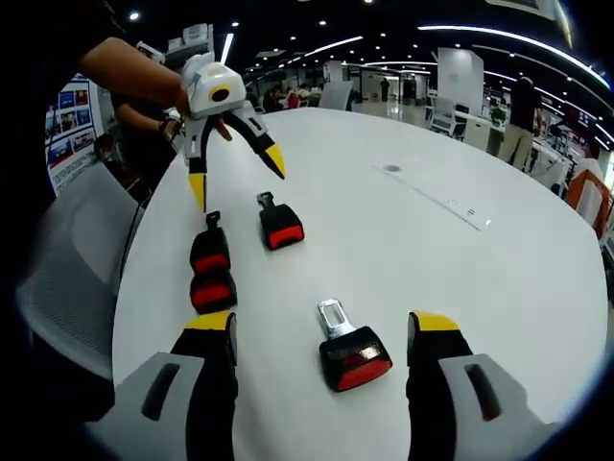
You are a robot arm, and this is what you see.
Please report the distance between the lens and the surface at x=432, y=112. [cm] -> I'd estimate 211.1 centimeters.
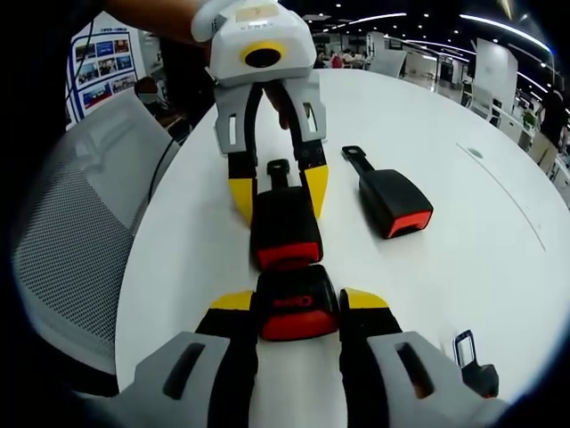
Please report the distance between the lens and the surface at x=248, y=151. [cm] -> I'd estimate 15.1 centimeters.
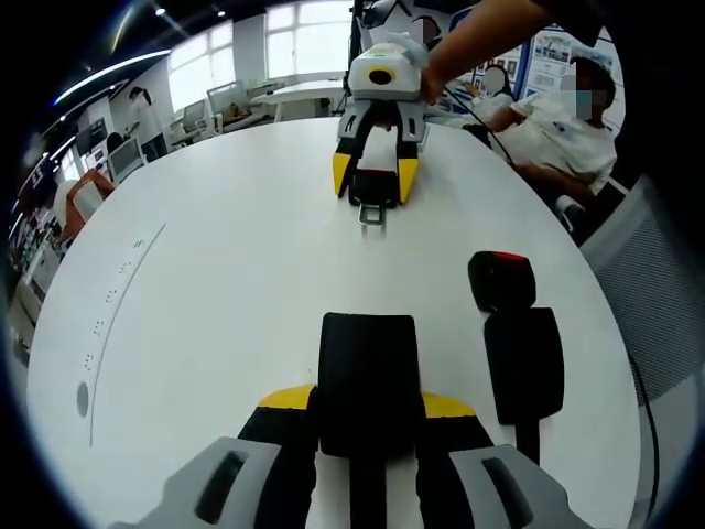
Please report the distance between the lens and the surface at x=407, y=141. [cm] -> I'd estimate 21.3 centimeters.
